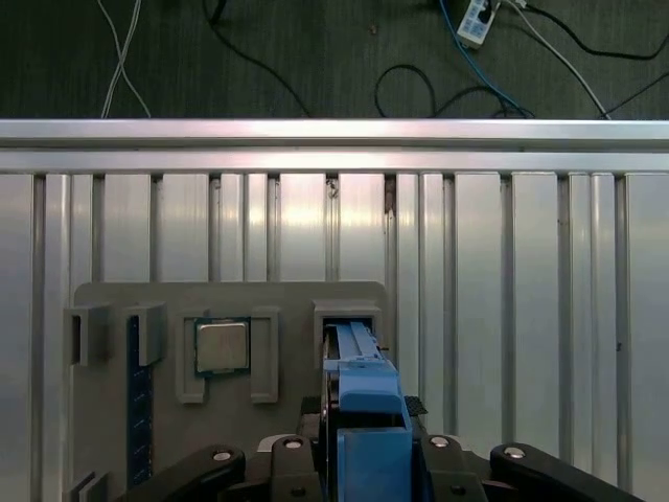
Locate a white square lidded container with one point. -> This photo doesn't show any white square lidded container.
